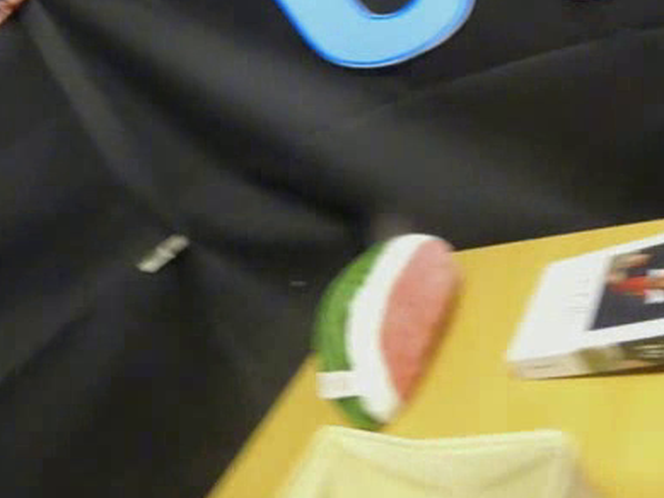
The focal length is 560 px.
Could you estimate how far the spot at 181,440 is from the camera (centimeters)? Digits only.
96.5
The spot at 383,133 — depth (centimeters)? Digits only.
83.5
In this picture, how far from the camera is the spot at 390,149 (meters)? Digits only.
0.841
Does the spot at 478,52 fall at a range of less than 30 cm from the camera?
no
